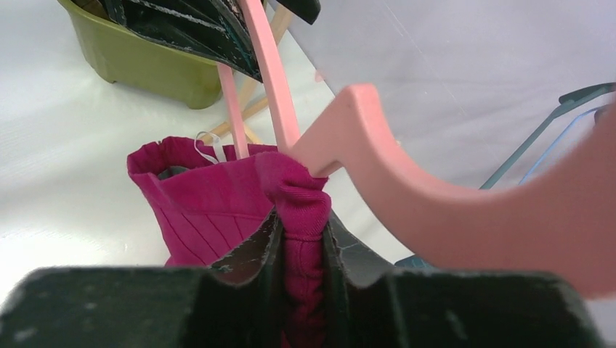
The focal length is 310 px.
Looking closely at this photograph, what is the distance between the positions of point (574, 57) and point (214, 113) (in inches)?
23.05

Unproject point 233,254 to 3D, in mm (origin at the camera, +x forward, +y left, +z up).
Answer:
(88, 20, -22)

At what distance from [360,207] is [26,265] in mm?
563

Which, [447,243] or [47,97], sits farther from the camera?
[47,97]

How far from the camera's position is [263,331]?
61 mm

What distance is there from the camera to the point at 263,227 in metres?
0.112

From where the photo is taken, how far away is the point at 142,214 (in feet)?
1.628

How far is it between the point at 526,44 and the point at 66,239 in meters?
0.732

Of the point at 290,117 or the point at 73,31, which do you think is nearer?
the point at 290,117

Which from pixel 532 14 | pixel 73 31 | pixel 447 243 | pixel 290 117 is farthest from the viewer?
pixel 73 31

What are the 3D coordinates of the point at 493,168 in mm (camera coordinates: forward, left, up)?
(587, -352, 12)

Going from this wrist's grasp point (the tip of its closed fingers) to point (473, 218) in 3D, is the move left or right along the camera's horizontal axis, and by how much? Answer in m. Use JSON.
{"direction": "right", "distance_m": 0.040}

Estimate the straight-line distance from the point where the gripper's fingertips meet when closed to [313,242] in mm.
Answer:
43

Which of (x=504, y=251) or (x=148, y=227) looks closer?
(x=504, y=251)

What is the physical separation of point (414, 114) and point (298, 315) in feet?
2.021

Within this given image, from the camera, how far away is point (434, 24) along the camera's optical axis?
1.785 feet

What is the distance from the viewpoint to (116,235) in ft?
1.542

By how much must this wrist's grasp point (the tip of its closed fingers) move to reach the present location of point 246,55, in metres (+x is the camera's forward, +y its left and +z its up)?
(0.020, 0.031, 0.082)

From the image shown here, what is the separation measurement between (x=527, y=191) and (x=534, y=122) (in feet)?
1.834

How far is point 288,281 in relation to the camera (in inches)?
4.25

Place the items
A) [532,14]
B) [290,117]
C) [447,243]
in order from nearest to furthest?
1. [447,243]
2. [290,117]
3. [532,14]

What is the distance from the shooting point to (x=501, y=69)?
1.656 ft

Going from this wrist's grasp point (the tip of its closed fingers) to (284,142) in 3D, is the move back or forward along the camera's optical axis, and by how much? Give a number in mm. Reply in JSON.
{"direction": "back", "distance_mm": 26}

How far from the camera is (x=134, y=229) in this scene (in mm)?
484

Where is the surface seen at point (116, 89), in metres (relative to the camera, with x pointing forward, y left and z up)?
(0.546, 0.333, 0.150)

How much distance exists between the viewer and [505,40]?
18.99 inches

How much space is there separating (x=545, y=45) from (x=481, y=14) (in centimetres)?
10.2
